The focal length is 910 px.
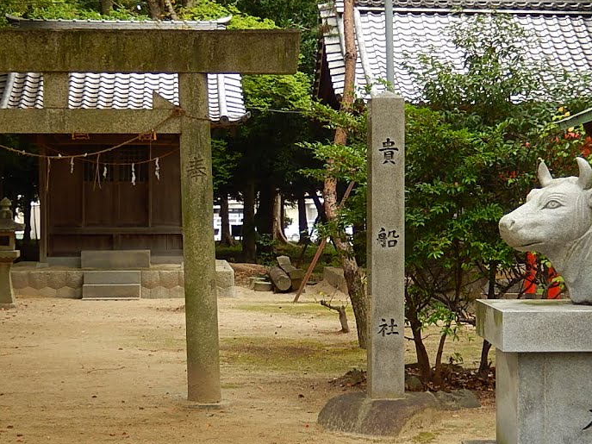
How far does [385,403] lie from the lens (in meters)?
7.95

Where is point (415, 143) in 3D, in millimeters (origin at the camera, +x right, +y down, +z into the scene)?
(1202, -787, 9081)

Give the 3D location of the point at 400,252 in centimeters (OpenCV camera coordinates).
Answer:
(94, 27, 818)

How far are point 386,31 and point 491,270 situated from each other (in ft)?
16.3

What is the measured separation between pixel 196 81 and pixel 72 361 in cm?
456

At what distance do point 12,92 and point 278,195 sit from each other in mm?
12650

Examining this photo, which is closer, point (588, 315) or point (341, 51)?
point (588, 315)

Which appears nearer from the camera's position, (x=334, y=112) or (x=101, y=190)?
(x=334, y=112)

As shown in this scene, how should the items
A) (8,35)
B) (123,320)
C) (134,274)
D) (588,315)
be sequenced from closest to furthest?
1. (588,315)
2. (8,35)
3. (123,320)
4. (134,274)

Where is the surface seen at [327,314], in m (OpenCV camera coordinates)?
(0.60, 1.79, 17.55)

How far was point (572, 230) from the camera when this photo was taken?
559cm

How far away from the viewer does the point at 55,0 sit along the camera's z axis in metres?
17.4

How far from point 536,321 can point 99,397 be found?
18.1ft

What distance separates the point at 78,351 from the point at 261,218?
17242mm

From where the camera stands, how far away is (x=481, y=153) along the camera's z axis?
29.1 feet

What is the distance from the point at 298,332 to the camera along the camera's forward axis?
14891 millimetres

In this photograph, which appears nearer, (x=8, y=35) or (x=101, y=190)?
(x=8, y=35)

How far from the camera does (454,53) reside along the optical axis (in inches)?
694

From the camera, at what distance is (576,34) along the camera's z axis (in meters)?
18.3

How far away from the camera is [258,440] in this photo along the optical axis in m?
7.55

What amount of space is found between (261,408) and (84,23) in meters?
14.0

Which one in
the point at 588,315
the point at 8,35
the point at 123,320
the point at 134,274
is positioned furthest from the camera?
the point at 134,274

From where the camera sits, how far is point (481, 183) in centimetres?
939
